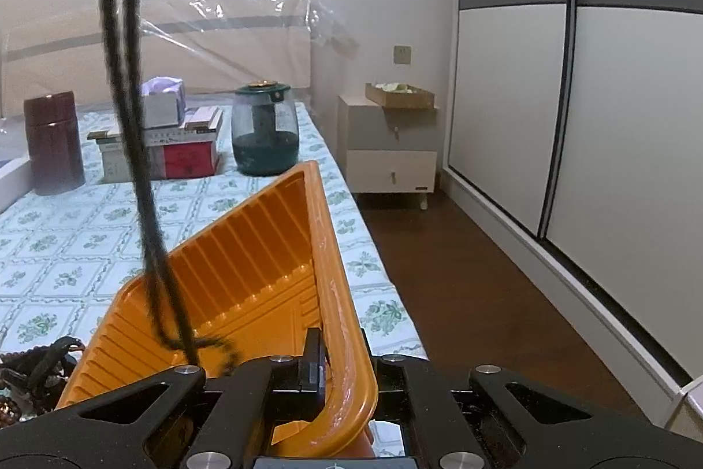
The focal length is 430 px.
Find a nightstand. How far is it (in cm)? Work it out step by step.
Location: (388, 148)
Edges: (377, 192), (393, 109)
Size in pixels = √((393 - 377)² + (192 - 109)²) = 85 px
Physical size ≈ 37.9 cm
Depth = focal length · physical size / size in pixels = 430 · 37.9 / 85 = 191.7 cm
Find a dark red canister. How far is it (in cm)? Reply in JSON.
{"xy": [51, 125], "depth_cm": 67.9}
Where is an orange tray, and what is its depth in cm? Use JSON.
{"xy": [263, 277], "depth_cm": 35.5}
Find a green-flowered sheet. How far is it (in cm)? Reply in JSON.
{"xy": [41, 274], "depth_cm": 44.9}
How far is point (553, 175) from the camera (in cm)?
132.2
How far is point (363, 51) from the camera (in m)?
1.968
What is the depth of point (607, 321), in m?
1.019
